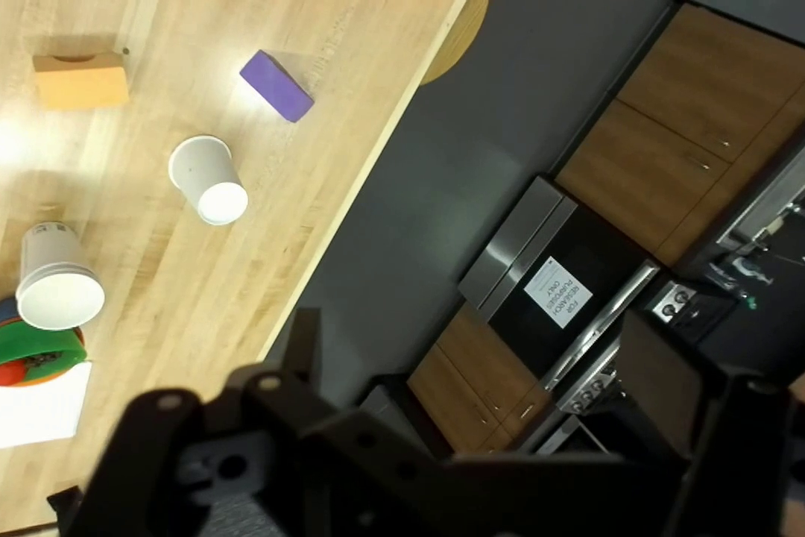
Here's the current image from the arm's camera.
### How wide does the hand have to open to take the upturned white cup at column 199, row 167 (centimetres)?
6.5 centimetres

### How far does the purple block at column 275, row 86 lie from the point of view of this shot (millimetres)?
632 millimetres

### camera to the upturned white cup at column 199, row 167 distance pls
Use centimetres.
62.0 centimetres

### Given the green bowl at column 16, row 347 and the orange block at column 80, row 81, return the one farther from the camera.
The green bowl

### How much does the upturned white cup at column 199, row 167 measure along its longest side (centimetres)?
11.4 centimetres

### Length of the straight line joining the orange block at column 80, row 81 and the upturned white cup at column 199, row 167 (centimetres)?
14.5 centimetres

